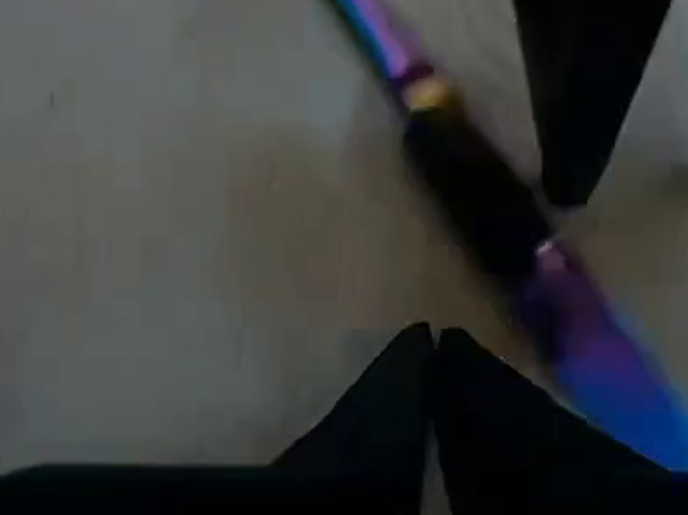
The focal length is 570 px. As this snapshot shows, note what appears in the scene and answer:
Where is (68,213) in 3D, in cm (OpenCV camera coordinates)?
(-4.9, -0.8, 10.2)

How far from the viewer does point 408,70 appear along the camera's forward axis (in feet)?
0.379

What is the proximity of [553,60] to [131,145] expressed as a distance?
0.078m

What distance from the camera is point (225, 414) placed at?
0.307ft

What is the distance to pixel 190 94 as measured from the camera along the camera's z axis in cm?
11.1

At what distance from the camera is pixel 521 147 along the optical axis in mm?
114

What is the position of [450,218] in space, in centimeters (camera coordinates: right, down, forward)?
(2.1, -0.8, 10.8)

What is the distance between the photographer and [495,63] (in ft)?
0.393

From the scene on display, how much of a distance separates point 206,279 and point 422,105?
5.4 centimetres

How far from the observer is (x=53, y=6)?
115 millimetres

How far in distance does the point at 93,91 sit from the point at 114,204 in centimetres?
2.4

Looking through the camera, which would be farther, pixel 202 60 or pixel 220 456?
pixel 202 60

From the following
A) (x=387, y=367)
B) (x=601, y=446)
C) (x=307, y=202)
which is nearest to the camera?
(x=601, y=446)

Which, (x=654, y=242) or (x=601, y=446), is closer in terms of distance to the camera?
(x=601, y=446)

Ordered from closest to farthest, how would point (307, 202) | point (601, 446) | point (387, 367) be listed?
point (601, 446)
point (387, 367)
point (307, 202)

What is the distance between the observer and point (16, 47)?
0.364ft

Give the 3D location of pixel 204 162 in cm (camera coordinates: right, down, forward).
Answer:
(-2.6, -1.8, 10.7)

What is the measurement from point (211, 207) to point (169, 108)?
0.073 feet

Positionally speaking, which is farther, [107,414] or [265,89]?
[265,89]

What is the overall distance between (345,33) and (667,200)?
76 mm

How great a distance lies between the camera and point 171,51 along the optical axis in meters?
0.114

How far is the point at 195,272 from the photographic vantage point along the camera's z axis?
0.101 meters
